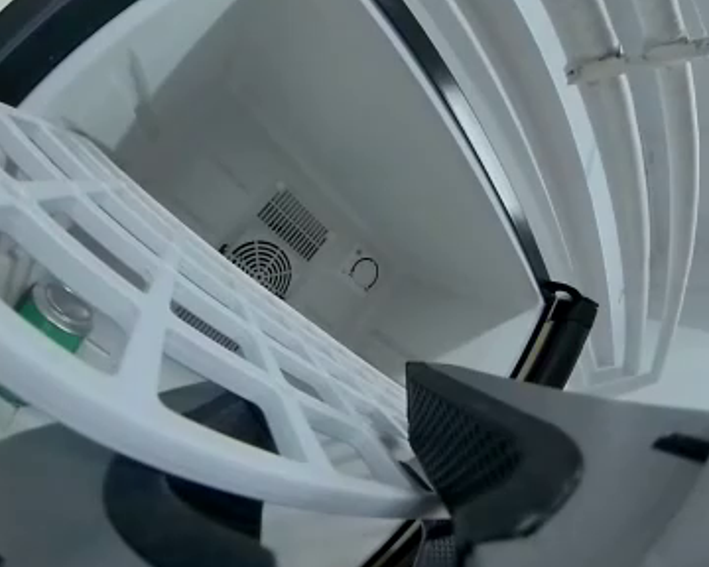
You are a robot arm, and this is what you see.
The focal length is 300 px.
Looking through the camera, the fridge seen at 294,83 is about 19.0 cm away.
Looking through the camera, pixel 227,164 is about 28.0 cm away.
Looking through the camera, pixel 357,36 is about 12.8 cm away.
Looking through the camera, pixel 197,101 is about 22.4 cm away.
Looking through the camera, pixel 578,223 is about 116.1 cm away.
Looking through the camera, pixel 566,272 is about 127.8 cm away.
